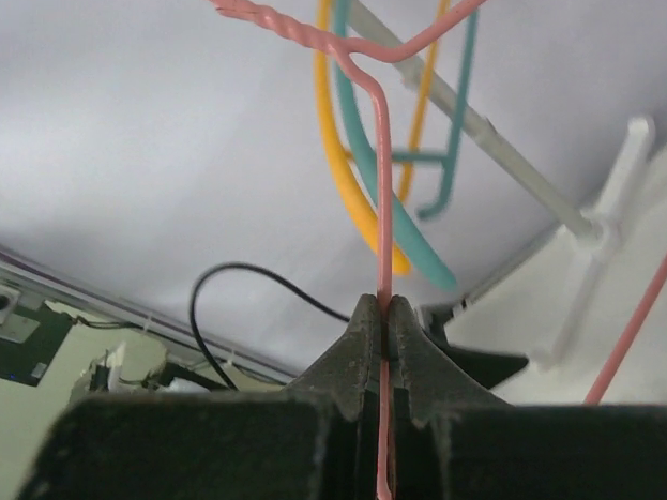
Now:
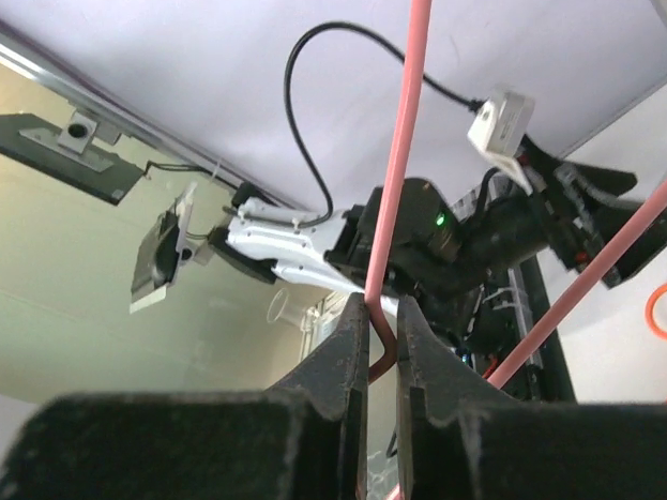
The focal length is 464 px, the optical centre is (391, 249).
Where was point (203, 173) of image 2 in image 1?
[134, 328]
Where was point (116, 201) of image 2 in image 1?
[35, 382]
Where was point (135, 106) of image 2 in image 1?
[60, 271]
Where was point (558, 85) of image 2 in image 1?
[468, 228]
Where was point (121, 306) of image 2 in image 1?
hidden
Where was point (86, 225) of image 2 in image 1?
hidden
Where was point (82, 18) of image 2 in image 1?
[3, 201]
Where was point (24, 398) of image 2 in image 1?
out of view
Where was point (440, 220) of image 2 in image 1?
hidden
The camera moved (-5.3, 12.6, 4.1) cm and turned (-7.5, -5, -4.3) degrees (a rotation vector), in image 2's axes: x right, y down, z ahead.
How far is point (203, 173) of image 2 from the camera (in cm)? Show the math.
In image 1: (134, 328)
Lens distortion: small
Without the rotation = (134, 328) rotated by (7.5, 5, 4.3) degrees = (184, 248)
Shift in y = 248 − 173 = 75 px
Pixels from centre = 248 − 249 = -1 px
Depth = (focal length × move down − pixels from centre × move ahead) ÷ shift = (464 × 12.6 − (-1) × 4.1) ÷ 75 = (5846.4 − (-4.1)) ÷ 75 = 5850.5 ÷ 75 = 78.0 cm
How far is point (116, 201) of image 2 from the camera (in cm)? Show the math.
In image 1: (35, 382)
Lens distortion: small
Without the rotation = (35, 382) rotated by (7.5, 5, 4.3) degrees = (97, 289)
Shift in y = 289 − 201 = 88 px
Pixels from centre = 289 − 249 = 40 px
Depth = (focal length × move down − pixels from centre × move ahead) ÷ shift = (464 × 12.6 − 40 × 4.1) ÷ 88 = (5846.4 − 164) ÷ 88 = 5682.4 ÷ 88 = 64.6 cm
